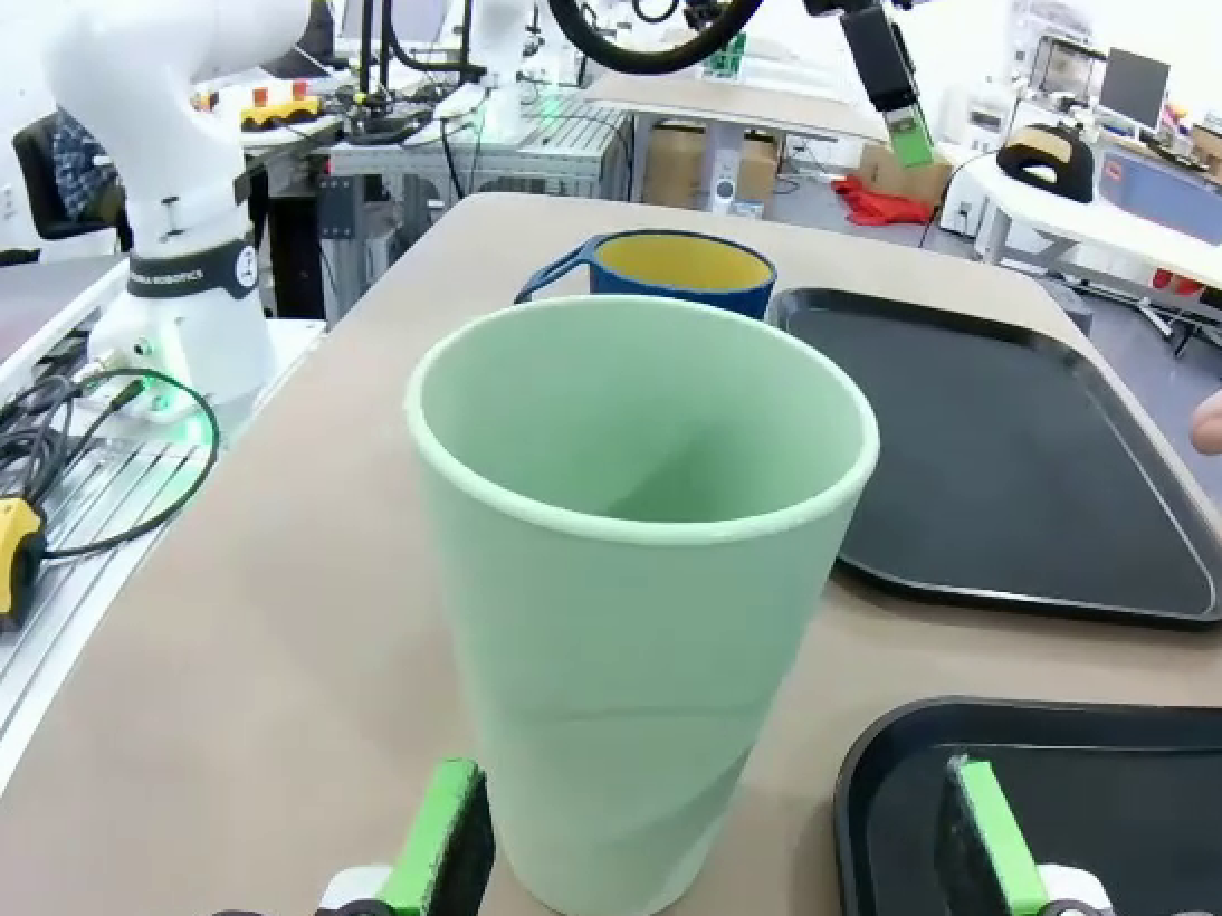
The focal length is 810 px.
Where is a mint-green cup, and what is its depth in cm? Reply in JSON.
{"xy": [648, 465], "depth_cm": 20.3}
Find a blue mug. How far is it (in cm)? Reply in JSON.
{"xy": [673, 253], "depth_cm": 35.3}
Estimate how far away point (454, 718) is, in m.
0.28
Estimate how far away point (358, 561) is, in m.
0.33
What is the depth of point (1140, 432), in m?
0.51
